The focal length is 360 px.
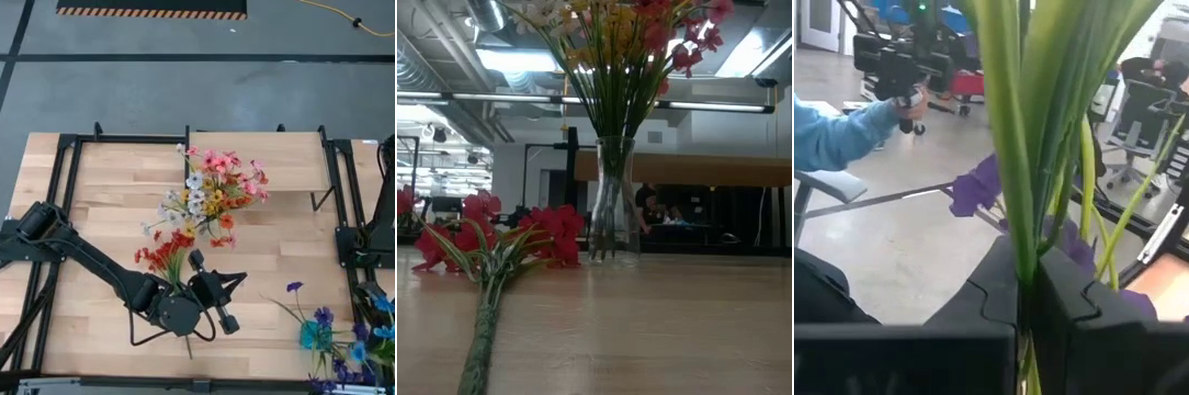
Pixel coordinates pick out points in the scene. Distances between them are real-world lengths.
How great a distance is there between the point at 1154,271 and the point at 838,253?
5.044ft

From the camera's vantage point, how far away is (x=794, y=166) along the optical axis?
0.766 metres

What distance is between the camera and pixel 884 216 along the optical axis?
2.156 meters

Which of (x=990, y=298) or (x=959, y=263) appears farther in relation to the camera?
(x=959, y=263)

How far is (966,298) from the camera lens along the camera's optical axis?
0.068 meters

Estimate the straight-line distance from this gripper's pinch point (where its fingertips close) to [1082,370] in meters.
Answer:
0.054

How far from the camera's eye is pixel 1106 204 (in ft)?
2.974

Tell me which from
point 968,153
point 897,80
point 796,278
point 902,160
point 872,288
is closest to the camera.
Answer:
point 897,80

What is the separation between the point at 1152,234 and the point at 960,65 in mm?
547

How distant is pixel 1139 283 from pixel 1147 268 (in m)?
0.066

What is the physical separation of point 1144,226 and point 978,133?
337.7cm

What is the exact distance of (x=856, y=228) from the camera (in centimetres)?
198.5

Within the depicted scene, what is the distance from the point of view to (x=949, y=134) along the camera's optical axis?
12.484 ft

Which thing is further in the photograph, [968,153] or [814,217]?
[968,153]

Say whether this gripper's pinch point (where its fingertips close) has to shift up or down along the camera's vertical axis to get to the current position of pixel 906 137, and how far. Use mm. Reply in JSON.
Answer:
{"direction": "up", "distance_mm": 601}

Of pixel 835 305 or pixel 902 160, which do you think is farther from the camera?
pixel 902 160

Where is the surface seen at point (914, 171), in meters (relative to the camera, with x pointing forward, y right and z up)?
(2.797, -0.612, 0.205)

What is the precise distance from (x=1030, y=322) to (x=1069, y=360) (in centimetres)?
2.8

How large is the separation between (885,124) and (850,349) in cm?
70.9

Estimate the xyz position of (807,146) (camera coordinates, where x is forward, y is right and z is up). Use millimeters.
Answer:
(734, -386, 107)

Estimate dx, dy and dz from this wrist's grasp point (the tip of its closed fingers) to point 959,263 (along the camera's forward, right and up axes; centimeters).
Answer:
(179.5, -18.2, -33.6)

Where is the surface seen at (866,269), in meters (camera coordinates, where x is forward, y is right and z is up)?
(1.717, -0.606, -0.349)

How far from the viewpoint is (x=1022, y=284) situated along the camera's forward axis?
8.7 centimetres

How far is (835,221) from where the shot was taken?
2.008 meters

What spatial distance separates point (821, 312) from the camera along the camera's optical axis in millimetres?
711

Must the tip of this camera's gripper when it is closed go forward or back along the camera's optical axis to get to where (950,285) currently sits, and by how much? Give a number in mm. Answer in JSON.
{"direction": "forward", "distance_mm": 1624}

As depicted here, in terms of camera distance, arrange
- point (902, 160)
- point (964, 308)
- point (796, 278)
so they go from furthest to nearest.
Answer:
point (902, 160)
point (796, 278)
point (964, 308)
